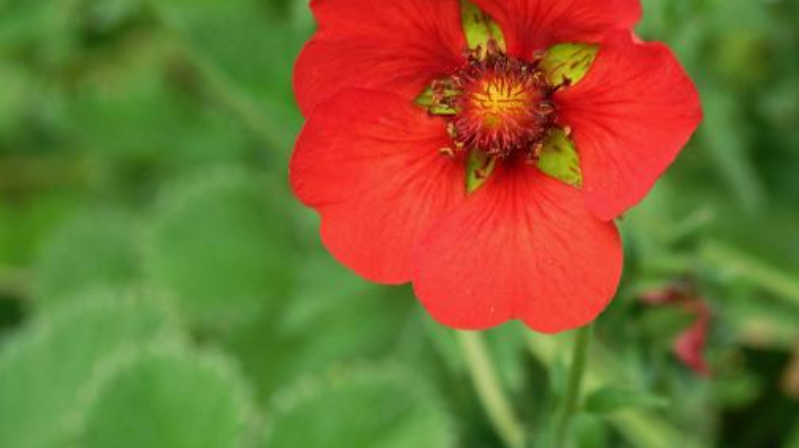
Q1. how far between the round green leaf at (224, 246) and the green stem at (787, 285)
I need it in cm.
A1. 6.2 centimeters

Q2. Which one's nearer, the surface at (379, 295) or the flower petal at (519, 257)?
A2. The flower petal at (519, 257)

Q3. How far apart are the flower petal at (519, 257) and the red flower at (487, 119) in real space, point to point in cm?
A3. 1.3 centimeters

Q4. What's the length of the vector from the small green leaflet at (566, 62) to the surface at (443, 86) in cm?
A4. 0.9 centimeters

Q5. What's the depth to the red flower in cm?
A5. 12.7 centimeters

Q6. Distance of the round green leaf at (224, 246) from camera < 30 centimeters? Return a boolean.
A6. True

Q7. Is the surface at (443, 86) less than 8 centimeters from the camera? Return a boolean.
A7. False

Q8. the depth at the small green leaflet at (566, 62) in cm?
A8. 12.7 centimeters

